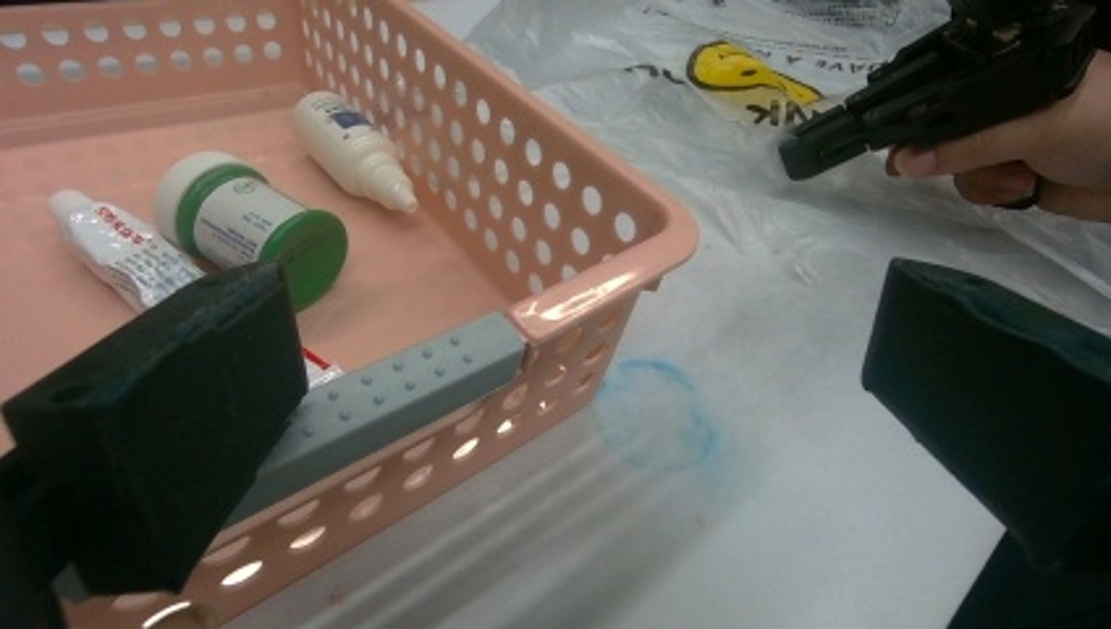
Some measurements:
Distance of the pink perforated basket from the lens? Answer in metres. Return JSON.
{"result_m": 0.282}
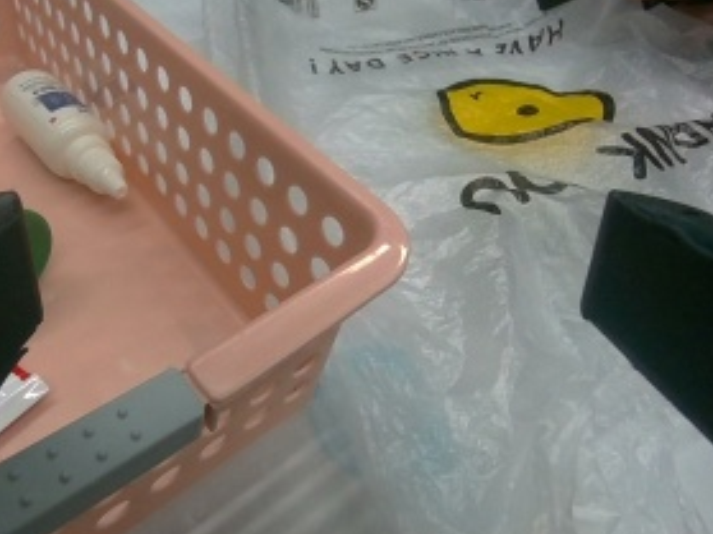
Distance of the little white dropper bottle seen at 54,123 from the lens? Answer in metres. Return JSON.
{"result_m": 0.234}
